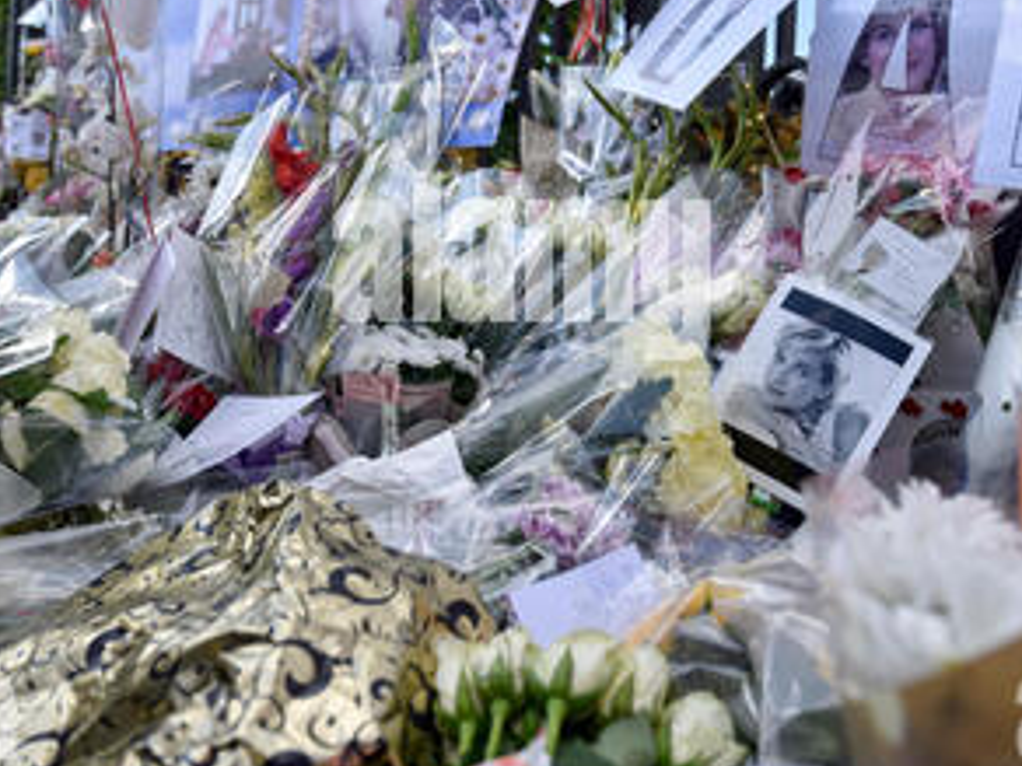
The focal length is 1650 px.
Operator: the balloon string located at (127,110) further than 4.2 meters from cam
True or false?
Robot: False.
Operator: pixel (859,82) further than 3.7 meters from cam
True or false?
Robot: False.
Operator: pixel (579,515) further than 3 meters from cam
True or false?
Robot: False.
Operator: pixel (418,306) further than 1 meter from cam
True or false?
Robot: True.
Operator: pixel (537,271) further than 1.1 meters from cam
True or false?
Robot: True.
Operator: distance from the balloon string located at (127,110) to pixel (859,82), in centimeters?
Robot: 118 centimeters.
